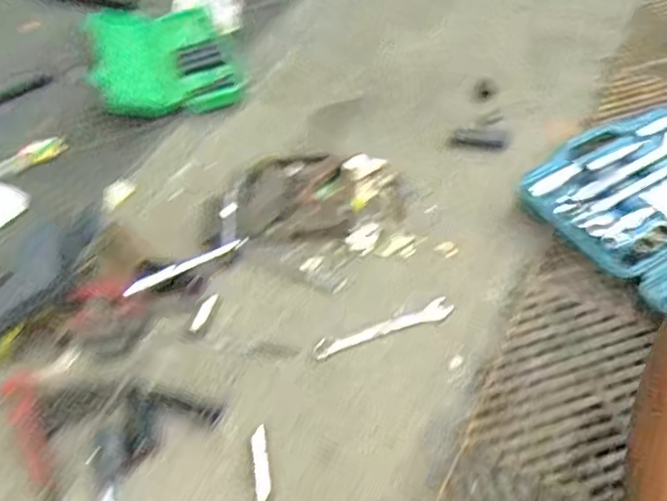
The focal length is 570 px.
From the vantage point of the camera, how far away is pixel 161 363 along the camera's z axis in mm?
604

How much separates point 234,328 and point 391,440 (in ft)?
0.694

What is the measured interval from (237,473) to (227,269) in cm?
23.2

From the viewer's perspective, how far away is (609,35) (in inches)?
37.31

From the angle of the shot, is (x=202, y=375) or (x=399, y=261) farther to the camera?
(x=399, y=261)

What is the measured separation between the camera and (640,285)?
1.904ft

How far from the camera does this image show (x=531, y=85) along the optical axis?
87.2 cm

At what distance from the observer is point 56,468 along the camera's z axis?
1.775 ft

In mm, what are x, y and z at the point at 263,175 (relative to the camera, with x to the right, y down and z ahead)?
(-96, -102, 785)

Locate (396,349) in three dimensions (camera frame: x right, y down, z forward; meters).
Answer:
(0.066, 0.103, 0.597)

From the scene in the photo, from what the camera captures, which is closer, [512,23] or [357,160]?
[357,160]

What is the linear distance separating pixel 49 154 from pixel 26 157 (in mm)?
36

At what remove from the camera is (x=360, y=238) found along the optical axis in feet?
2.273

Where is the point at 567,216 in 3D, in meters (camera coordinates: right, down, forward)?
(0.257, -0.037, 0.629)

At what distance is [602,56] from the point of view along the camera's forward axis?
0.923 metres

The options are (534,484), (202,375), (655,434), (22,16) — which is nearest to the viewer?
(655,434)

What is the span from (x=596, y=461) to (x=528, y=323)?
0.145m

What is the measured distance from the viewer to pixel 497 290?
0.619 m

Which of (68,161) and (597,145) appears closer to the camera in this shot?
(597,145)

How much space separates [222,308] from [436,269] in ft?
0.813

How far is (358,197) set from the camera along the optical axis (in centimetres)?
73.3

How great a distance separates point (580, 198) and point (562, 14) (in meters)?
0.523

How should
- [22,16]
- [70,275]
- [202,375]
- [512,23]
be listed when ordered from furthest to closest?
[22,16] → [512,23] → [70,275] → [202,375]
